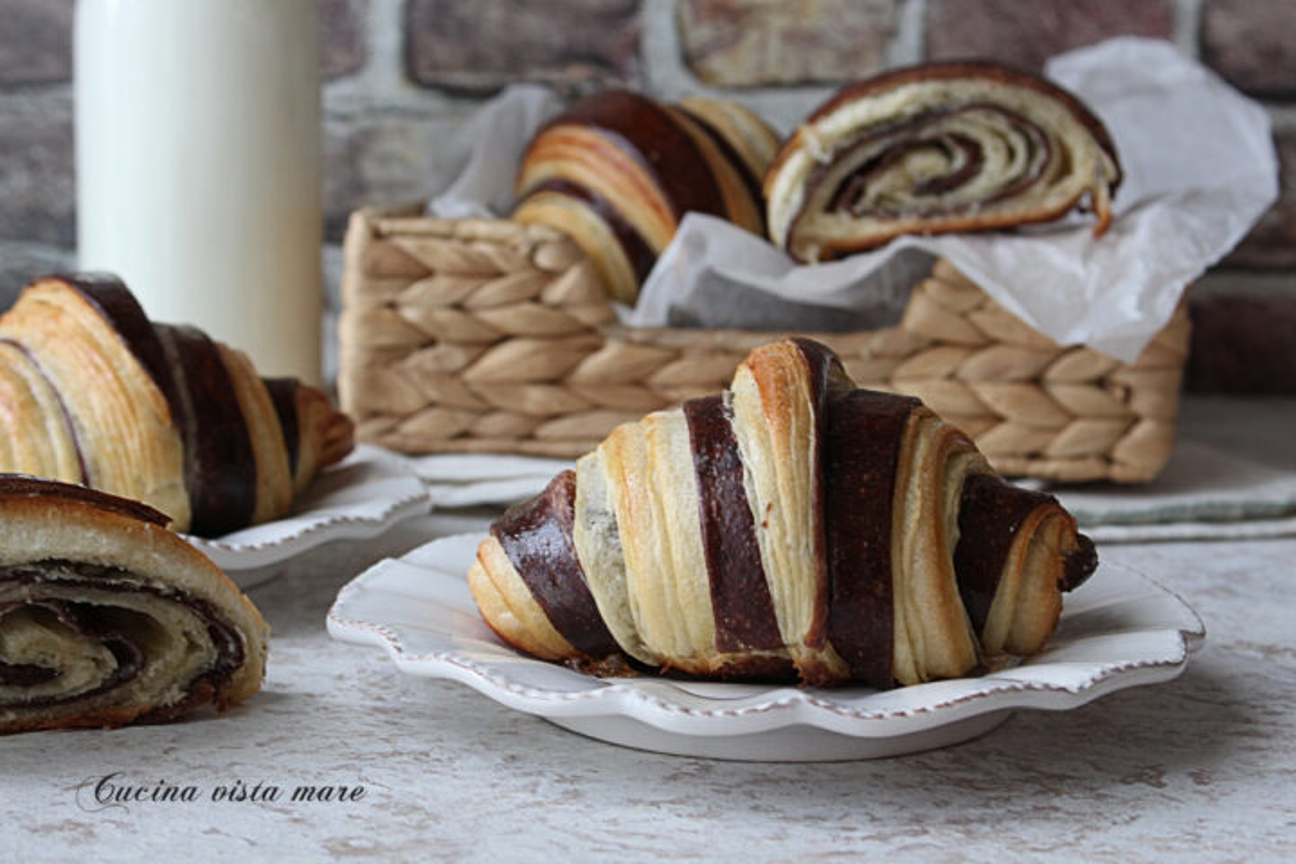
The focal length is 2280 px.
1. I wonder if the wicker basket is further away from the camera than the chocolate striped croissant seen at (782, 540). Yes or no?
Yes.
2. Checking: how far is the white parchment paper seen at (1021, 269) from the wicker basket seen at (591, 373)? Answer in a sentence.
The distance is about 5.2 inches.
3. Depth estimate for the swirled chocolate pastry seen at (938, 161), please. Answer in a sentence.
The swirled chocolate pastry seen at (938, 161) sits about 26.3 inches away.
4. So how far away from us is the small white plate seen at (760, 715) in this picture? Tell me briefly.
Somewhere near 17.4 inches.
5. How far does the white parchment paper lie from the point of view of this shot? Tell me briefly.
25.8 inches or so.
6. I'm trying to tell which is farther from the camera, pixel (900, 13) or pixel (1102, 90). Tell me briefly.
Farther: pixel (900, 13)
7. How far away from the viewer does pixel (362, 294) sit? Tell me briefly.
Approximately 26.9 inches.
